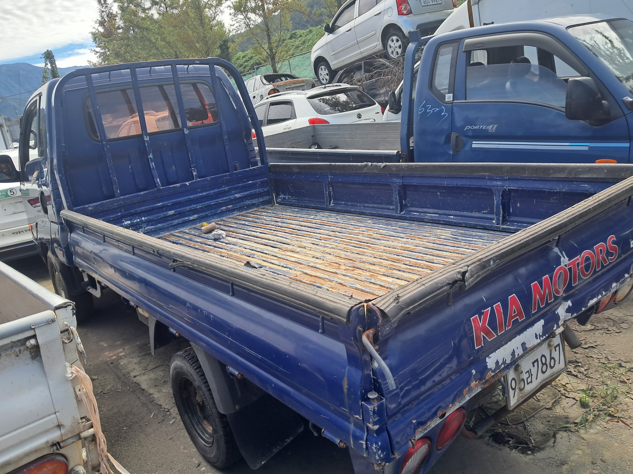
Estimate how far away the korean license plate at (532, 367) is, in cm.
165.1
